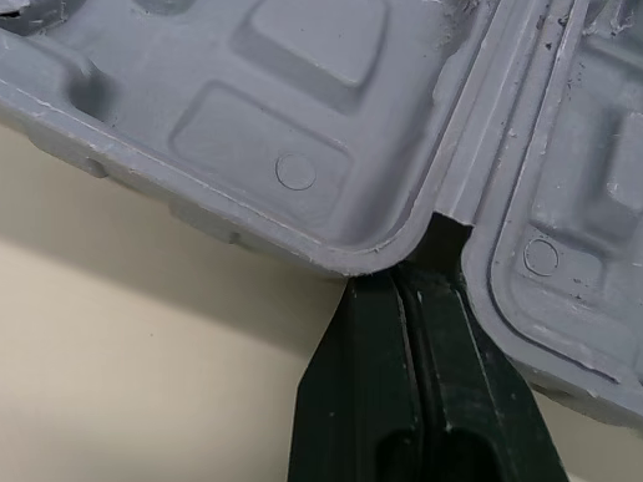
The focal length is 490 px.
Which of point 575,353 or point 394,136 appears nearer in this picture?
point 575,353

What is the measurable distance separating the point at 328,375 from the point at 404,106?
0.201 ft

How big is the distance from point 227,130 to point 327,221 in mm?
26

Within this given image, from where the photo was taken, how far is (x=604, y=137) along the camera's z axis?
100 mm

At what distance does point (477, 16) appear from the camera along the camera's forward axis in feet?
0.314

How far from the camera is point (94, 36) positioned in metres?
0.092

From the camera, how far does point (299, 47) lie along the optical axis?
10.0 centimetres

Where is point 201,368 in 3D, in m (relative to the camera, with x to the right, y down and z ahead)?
(-0.022, 0.023, 0.090)

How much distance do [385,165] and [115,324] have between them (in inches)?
2.29

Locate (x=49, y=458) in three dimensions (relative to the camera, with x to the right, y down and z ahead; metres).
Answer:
(-0.045, 0.036, 0.085)

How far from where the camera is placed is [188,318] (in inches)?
3.60

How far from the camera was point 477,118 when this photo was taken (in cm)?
8.7

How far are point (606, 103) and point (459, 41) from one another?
36mm

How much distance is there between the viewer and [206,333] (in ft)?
0.299

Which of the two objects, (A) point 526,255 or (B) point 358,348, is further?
(A) point 526,255

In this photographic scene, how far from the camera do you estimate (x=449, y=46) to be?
10.6cm

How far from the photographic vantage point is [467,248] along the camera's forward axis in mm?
77

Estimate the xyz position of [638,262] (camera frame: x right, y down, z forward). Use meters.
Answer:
(0.065, 0.004, 0.097)
